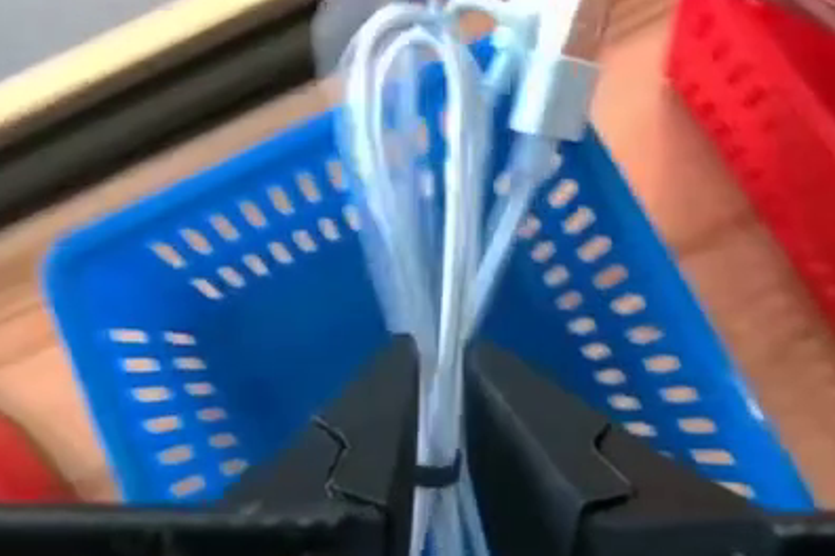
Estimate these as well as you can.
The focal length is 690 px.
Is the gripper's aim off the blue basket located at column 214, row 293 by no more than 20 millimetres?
No.
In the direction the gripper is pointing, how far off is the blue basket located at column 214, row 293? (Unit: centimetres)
6 centimetres.
